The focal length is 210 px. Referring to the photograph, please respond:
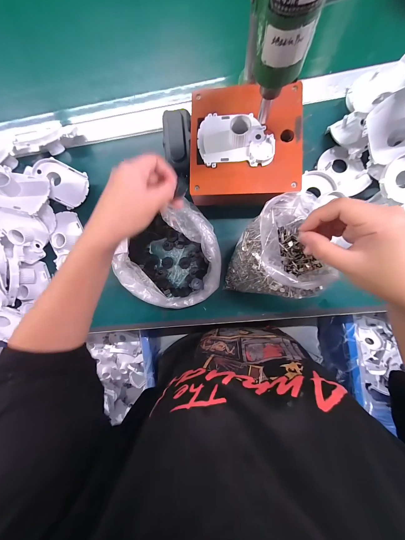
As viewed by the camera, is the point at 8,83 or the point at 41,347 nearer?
the point at 41,347

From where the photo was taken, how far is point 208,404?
7.95 inches

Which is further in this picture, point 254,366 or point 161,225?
point 161,225

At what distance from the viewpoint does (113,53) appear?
1.483 meters

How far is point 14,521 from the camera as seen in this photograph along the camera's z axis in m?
0.136

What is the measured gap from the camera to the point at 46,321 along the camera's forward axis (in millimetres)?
225

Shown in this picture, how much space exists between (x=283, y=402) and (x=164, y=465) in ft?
0.396

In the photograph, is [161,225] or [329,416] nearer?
[329,416]

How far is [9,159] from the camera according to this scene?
385 mm

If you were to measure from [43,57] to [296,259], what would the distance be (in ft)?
6.281

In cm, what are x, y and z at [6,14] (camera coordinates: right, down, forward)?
(-97.7, -126.7, 109.1)

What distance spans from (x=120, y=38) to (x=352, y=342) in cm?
215.8

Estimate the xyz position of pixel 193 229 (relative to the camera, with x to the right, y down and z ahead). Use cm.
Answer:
(-1.4, -6.1, 32.9)

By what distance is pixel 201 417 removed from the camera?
0.640 ft

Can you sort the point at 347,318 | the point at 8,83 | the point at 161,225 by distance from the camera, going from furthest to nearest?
the point at 8,83, the point at 347,318, the point at 161,225

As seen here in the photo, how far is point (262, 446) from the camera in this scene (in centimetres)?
17.3

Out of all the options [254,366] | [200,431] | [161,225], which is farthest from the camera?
[161,225]

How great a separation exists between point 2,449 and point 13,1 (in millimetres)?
1897

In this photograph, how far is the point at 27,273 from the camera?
361mm

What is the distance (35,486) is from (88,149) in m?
0.479

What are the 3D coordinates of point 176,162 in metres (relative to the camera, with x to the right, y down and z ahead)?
(-0.044, -0.179, 0.361)

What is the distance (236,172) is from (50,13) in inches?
71.36

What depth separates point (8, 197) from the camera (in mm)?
326
